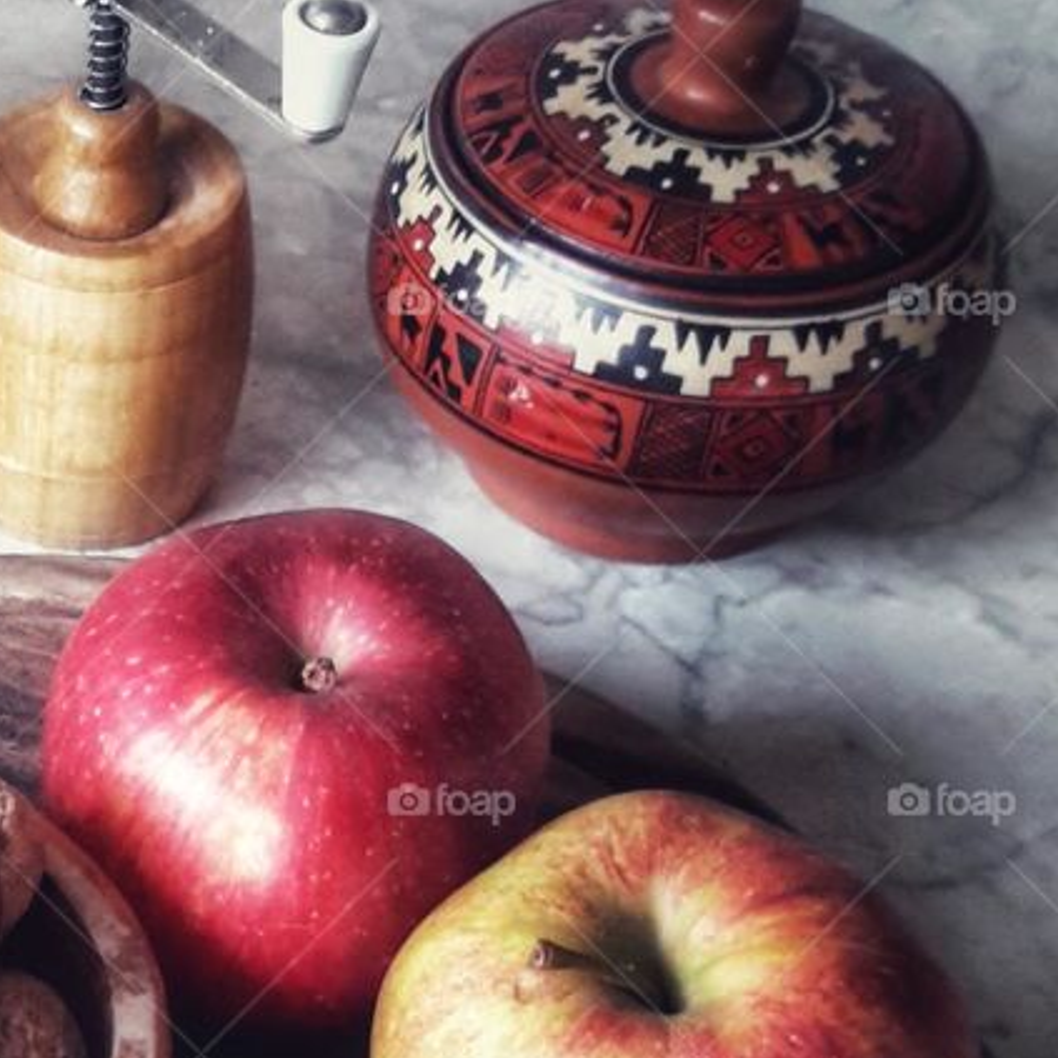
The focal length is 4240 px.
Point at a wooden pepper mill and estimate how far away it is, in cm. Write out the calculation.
Location: (121, 266)
Edges: (21, 531), (206, 18)
Apparent size = sqrt((206 - 21)**2 + (531 - 18)**2) = 545 px
Real size ~ 9.5 cm
Depth = focal length * real size / apparent size = 4240 * 9.5 / 545 = 73.9 cm
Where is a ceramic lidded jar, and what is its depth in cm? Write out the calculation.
Location: (684, 263)
Edges: (371, 291), (994, 233)
Apparent size = sqrt((994 - 371)**2 + (291 - 233)**2) = 626 px
Real size ~ 10.7 cm
Depth = focal length * real size / apparent size = 4240 * 10.7 / 626 = 72.5 cm
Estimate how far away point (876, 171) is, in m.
0.71
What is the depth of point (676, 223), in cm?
71.2
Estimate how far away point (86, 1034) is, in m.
0.62
